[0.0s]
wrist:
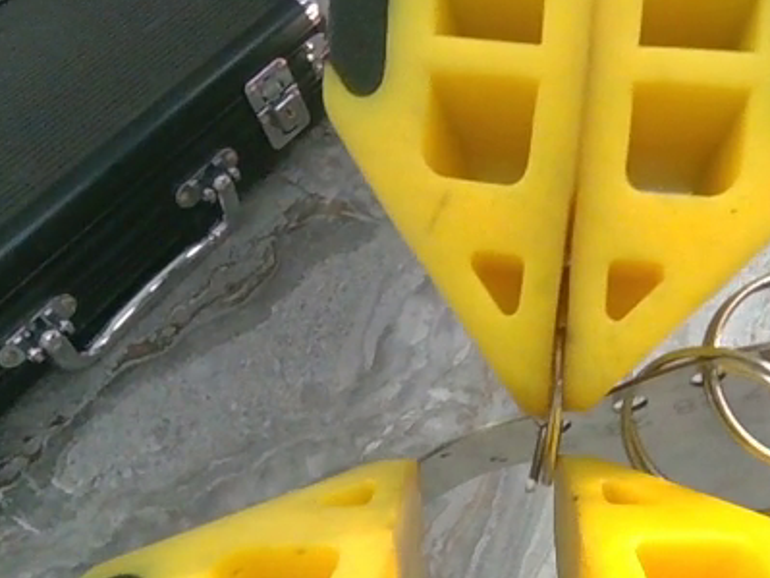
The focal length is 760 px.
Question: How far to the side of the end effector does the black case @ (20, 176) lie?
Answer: Just about 19.2 cm to the left.

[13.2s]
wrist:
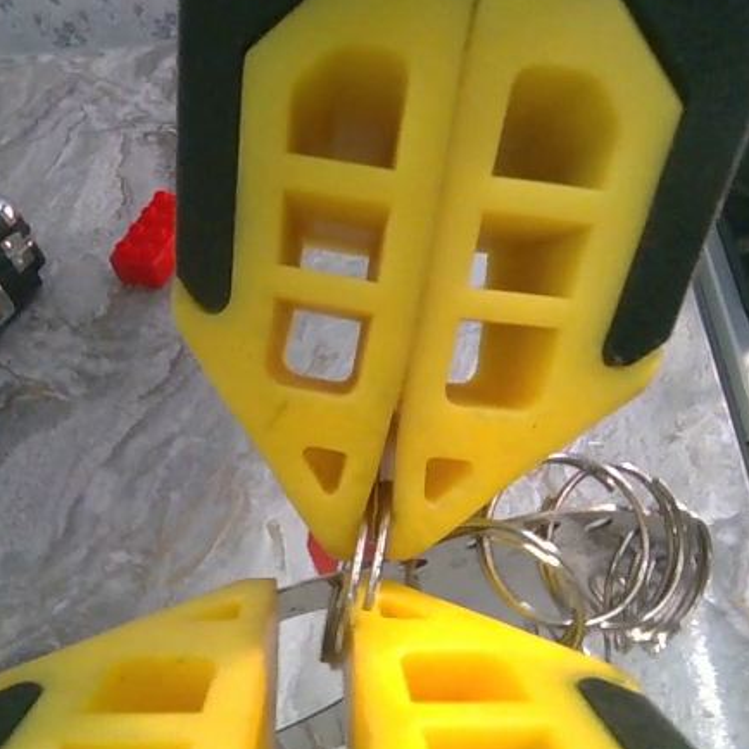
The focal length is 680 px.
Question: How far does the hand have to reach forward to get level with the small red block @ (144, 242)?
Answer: Roughly 32.6 cm.

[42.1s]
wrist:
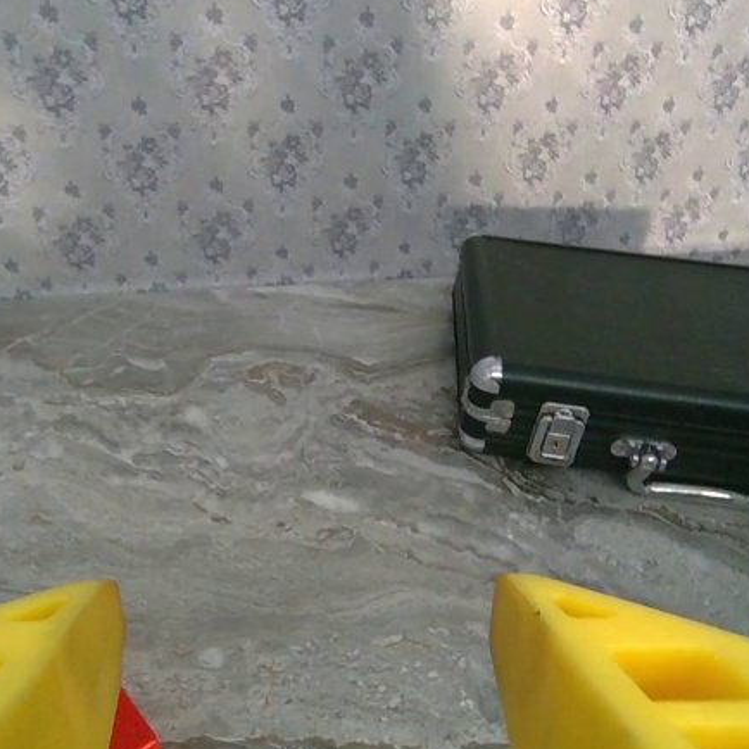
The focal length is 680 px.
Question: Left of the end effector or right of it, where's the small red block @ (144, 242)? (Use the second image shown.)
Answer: Going by the photo, left.

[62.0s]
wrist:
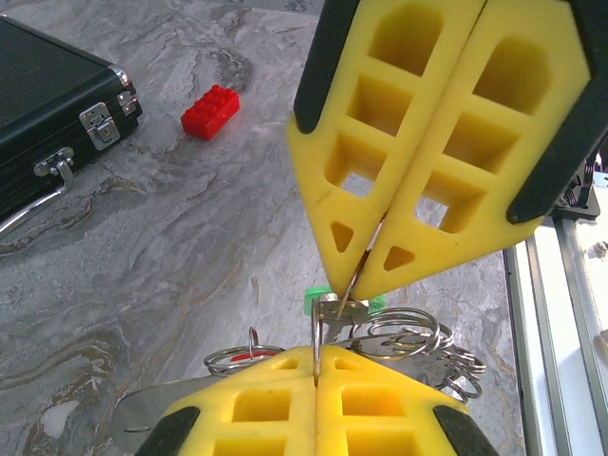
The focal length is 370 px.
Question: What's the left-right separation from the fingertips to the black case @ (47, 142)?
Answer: It comes to 22.3 cm to the left.

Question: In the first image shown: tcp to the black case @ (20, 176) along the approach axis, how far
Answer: 21.8 cm from the fingertips.

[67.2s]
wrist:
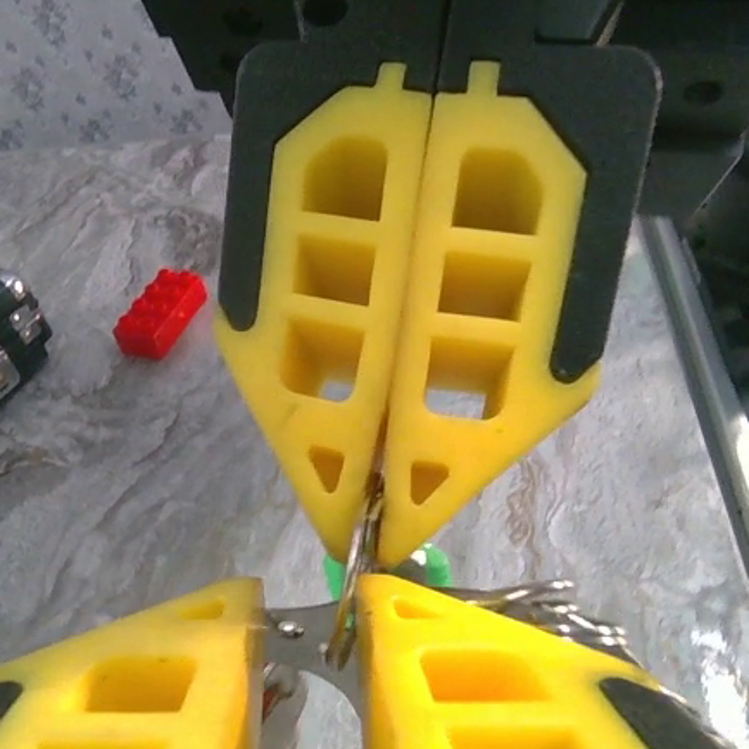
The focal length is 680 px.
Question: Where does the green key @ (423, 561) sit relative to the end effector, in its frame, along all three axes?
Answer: The green key @ (423, 561) is 1.8 cm to the right, 0.1 cm up and 0.9 cm forward.

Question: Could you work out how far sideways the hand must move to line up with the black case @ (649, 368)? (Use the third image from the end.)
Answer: About 20.0 cm to the right.

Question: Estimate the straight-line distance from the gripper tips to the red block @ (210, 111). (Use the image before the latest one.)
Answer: Approximately 34.7 cm.

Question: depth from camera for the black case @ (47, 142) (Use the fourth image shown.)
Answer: 30.9 cm, roughly.

